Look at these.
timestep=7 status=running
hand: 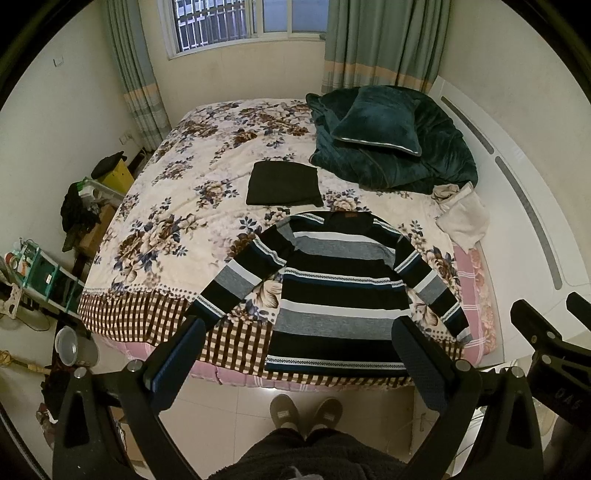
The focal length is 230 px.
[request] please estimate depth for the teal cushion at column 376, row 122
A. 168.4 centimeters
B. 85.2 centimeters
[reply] B.
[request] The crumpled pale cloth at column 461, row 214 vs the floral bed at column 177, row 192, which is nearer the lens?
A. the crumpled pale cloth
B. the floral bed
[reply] A.
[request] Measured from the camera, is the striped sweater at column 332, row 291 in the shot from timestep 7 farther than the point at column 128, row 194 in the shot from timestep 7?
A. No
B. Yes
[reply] A.
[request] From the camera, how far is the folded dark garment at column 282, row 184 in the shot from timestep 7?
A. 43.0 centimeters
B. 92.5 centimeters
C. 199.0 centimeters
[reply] B.
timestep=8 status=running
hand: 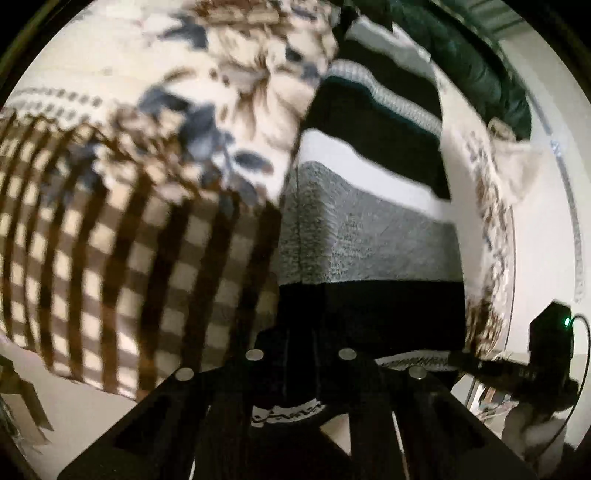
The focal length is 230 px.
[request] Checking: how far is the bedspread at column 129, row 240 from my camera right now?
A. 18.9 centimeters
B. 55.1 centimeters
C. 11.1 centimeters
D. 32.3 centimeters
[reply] C.
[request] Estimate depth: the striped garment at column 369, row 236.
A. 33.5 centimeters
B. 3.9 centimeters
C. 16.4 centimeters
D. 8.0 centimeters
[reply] C.
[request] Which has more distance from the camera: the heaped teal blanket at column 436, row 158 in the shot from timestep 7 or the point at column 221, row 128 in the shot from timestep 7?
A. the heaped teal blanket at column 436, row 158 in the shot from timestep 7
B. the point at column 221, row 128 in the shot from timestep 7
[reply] B.
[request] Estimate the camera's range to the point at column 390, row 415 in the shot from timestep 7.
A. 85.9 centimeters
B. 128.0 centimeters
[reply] A.
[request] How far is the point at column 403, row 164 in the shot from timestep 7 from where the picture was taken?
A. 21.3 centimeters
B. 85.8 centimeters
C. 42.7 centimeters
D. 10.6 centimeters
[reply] B.
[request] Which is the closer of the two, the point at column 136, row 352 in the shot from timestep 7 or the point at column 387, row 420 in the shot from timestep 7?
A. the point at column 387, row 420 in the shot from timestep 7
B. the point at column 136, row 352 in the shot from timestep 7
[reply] B.
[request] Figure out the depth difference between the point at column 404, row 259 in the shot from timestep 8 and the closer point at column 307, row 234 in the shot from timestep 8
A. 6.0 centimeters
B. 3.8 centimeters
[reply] B.
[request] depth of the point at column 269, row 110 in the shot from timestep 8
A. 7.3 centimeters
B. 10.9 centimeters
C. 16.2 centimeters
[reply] C.
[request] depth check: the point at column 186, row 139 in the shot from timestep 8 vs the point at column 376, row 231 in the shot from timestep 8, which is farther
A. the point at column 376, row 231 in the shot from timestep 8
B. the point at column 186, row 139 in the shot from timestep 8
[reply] A.
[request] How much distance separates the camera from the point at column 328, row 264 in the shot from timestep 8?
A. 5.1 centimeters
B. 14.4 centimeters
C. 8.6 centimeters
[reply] B.
